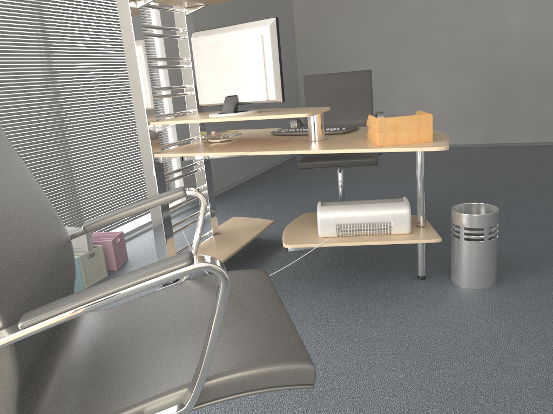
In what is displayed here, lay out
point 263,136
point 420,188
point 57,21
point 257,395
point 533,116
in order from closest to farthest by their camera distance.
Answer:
point 257,395 → point 420,188 → point 263,136 → point 57,21 → point 533,116

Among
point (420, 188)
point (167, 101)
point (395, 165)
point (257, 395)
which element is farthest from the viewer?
point (395, 165)

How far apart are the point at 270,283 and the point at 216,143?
1422 mm

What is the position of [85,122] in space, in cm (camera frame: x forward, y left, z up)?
(320, 128, 56)

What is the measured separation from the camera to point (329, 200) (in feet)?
13.4

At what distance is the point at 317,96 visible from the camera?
133 inches

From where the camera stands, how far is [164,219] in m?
2.50

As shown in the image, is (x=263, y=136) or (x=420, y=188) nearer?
(x=420, y=188)

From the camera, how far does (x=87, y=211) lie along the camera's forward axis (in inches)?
128

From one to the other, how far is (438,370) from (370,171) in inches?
142

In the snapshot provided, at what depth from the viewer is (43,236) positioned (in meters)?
1.03

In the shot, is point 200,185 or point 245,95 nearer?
point 245,95

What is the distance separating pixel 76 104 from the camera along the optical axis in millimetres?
3126

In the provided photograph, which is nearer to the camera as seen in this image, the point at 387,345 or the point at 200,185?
the point at 387,345

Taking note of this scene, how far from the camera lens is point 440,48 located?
19.4ft

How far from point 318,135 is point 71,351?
5.16 ft

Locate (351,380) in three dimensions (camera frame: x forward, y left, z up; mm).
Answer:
(1679, -264, -609)

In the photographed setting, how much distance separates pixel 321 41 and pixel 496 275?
488 centimetres

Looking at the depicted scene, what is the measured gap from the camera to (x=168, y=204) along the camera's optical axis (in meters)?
2.53

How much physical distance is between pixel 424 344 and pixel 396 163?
3789 mm

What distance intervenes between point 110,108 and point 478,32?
4.47m

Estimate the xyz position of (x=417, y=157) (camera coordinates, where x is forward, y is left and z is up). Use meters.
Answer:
(2.26, -0.67, 0.23)

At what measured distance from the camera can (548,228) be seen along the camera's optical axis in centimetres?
297
